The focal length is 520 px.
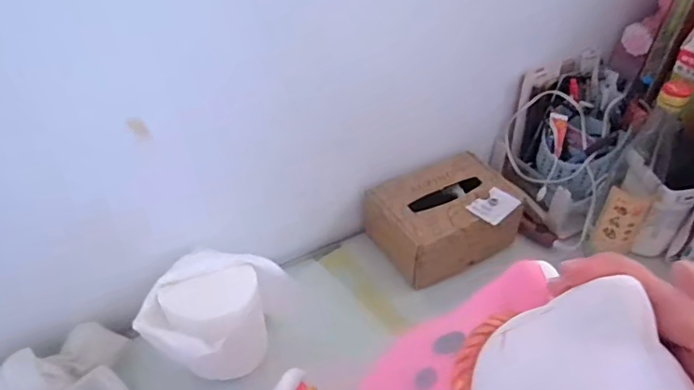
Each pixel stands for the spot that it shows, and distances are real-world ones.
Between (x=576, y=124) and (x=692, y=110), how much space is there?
14.5cm

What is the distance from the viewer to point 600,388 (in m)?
0.223

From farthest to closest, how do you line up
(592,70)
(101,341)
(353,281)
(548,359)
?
(592,70) → (353,281) → (101,341) → (548,359)

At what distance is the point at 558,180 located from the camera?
752 mm

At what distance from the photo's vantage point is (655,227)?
28.09 inches

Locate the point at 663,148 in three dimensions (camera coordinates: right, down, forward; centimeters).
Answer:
(39.7, -5.8, 64.4)

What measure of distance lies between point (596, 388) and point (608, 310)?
1.36 inches

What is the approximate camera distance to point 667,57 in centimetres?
71.7

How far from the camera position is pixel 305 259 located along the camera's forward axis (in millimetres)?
758

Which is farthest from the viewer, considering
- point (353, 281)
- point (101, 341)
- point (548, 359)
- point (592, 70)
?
point (592, 70)

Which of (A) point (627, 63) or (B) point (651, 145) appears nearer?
(B) point (651, 145)

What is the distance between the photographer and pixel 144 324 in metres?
0.534

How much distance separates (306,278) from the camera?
0.718 m

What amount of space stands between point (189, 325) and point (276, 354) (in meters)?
0.181

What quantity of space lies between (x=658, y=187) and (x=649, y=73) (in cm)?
18.6

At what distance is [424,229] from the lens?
668mm

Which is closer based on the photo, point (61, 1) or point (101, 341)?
point (101, 341)

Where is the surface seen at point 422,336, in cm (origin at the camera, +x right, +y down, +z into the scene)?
(4.4, 8.3, 30.5)

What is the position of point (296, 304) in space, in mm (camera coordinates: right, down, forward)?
(-68, 149, 712)

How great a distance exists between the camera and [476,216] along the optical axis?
68.0cm

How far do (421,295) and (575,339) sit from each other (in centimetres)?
48.1

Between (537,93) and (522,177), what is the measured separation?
128mm

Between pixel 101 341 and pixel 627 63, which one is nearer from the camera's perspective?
pixel 101 341
